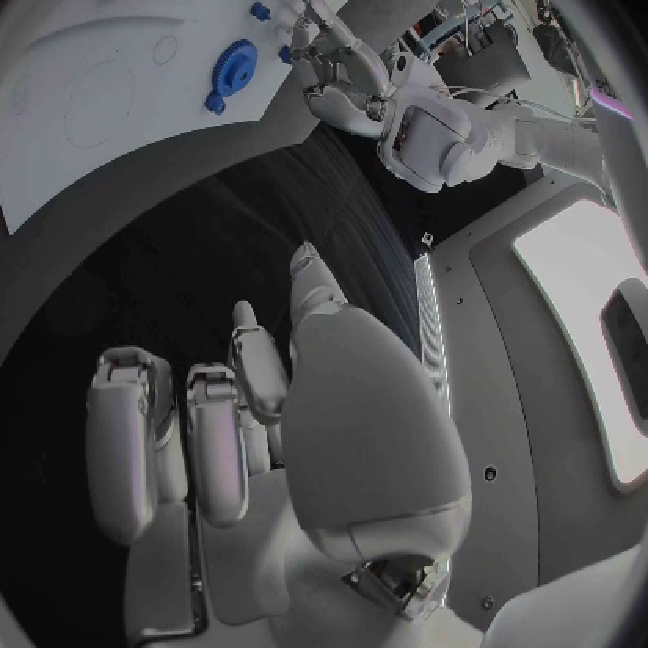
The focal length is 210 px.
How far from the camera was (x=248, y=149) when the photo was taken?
0.400 meters

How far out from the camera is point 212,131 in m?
0.246

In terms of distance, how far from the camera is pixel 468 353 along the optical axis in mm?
1731

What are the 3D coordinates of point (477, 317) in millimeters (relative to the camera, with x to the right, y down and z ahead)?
(1546, -73, 1835)

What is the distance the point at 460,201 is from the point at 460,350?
5.821 feet

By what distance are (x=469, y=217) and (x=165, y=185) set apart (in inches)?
135.88

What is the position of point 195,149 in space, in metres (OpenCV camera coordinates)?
(-0.185, -0.214, 0.242)

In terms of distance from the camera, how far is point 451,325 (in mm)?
2051

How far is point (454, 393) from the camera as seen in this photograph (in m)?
1.643

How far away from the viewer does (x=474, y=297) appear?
6.512ft

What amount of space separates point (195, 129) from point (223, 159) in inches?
5.94

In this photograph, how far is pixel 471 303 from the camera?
1977 mm

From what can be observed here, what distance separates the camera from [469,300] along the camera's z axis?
6.618 ft

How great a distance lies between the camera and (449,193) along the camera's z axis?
8.007ft

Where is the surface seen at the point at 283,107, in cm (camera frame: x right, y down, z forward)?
(-7.9, -38.4, 37.3)
